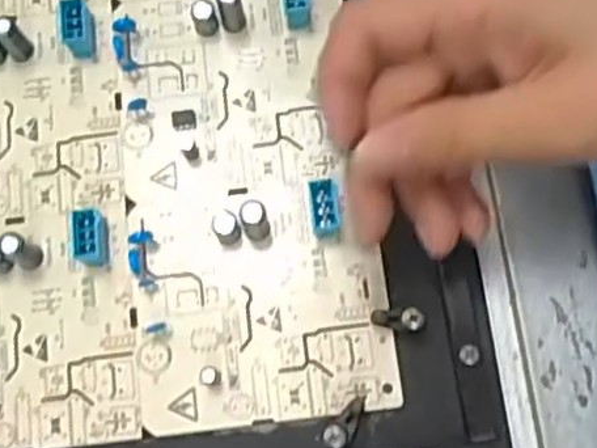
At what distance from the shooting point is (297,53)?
0.34 m

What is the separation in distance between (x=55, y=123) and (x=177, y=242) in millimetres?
72

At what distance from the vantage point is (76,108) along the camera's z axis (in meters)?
0.34

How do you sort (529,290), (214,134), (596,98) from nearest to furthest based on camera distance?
(596,98)
(529,290)
(214,134)

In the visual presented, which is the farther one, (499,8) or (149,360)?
(149,360)

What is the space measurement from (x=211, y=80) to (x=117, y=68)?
40 millimetres

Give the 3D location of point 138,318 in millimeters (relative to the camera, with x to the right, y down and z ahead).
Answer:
(-62, 36, 316)

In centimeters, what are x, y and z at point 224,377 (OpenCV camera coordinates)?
(-2.8, 5.8, 31.0)

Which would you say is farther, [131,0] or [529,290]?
[131,0]

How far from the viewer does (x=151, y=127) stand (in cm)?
33.6

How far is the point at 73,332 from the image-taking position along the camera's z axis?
0.32 meters

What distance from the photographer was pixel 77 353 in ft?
1.03

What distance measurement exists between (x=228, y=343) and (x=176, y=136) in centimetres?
8.7

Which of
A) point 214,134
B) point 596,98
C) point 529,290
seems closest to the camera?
point 596,98

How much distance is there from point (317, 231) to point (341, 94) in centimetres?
7.6

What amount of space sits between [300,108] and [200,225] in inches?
2.46

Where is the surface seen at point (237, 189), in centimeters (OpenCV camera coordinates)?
(-2.4, -1.4, 32.9)

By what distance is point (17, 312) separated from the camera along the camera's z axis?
31.9 centimetres

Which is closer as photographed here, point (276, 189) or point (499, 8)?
point (499, 8)

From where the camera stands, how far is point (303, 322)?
0.32 metres

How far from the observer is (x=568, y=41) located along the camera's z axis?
23.4 centimetres

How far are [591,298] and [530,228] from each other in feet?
0.11

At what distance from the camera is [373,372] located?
30.9 cm
